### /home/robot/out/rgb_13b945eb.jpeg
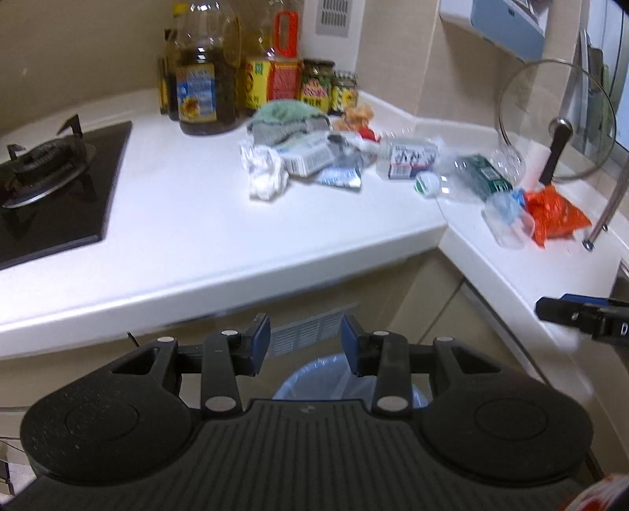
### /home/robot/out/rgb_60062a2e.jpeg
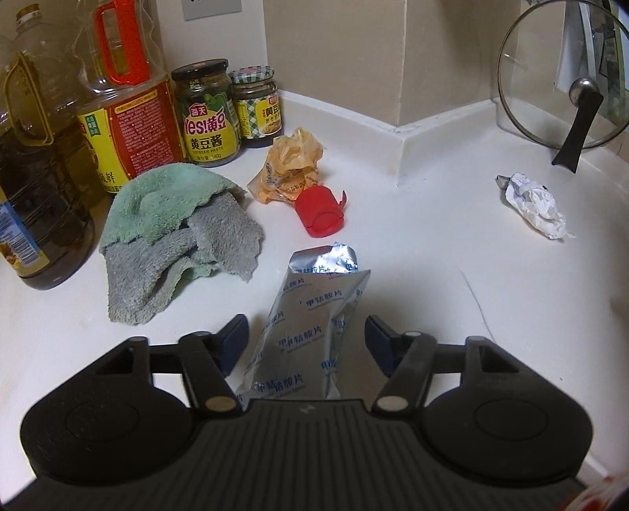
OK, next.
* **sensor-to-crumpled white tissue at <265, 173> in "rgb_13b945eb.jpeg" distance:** 312 mm
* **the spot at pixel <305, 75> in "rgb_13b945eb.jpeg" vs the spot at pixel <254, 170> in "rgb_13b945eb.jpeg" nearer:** the spot at pixel <254, 170> in "rgb_13b945eb.jpeg"
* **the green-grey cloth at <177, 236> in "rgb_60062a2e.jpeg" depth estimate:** 198 mm
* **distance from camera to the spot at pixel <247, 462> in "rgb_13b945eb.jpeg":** 43 mm
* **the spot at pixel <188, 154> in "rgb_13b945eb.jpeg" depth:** 403 mm
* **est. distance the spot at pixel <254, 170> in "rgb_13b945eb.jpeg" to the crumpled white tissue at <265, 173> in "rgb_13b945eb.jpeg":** 16 mm
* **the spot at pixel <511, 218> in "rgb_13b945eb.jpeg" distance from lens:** 343 mm
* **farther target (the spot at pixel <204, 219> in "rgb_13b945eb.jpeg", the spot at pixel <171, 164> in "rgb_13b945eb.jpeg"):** the spot at pixel <171, 164> in "rgb_13b945eb.jpeg"
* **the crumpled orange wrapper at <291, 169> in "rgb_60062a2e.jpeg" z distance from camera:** 222 mm
